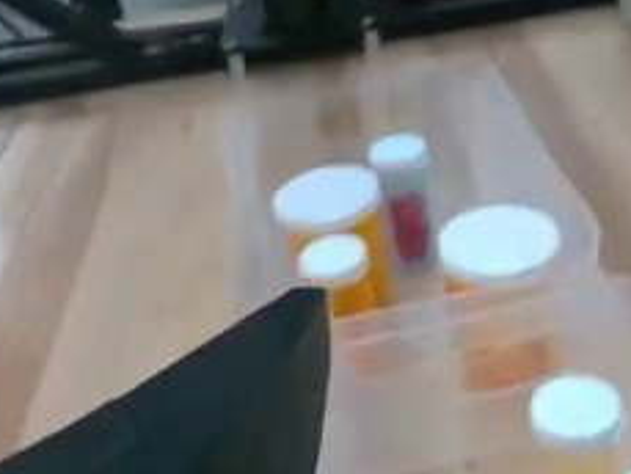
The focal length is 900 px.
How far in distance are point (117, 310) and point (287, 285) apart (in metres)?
0.086

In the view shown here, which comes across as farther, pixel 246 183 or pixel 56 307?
pixel 246 183

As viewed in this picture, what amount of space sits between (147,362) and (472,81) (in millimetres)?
324

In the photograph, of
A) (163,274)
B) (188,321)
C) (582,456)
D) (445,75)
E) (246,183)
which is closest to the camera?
(582,456)

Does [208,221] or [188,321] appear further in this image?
[208,221]

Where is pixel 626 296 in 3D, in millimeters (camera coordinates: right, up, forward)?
(105, -20, 295)

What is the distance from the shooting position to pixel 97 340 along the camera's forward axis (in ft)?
1.497

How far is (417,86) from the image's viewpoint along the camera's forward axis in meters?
0.643

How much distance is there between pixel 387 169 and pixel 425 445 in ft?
0.411

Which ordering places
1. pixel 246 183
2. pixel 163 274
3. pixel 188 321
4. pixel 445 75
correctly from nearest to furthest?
pixel 188 321 → pixel 163 274 → pixel 246 183 → pixel 445 75

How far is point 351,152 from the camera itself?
0.572 metres

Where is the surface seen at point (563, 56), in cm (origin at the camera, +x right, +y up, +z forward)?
(18.5, 13.4, 64.4)

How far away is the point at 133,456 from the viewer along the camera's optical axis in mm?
72

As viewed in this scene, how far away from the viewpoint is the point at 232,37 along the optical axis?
71.3 cm

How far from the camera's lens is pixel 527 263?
12.56 inches

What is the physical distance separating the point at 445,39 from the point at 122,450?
67.6cm

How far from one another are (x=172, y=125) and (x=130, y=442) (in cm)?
59.6

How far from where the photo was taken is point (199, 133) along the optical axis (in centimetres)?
63.5

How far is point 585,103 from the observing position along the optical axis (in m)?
0.577

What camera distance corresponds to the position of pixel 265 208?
0.533m

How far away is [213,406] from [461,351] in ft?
0.798

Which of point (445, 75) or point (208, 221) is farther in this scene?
point (445, 75)

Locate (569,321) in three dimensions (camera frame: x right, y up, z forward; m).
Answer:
(0.088, -0.029, 0.306)
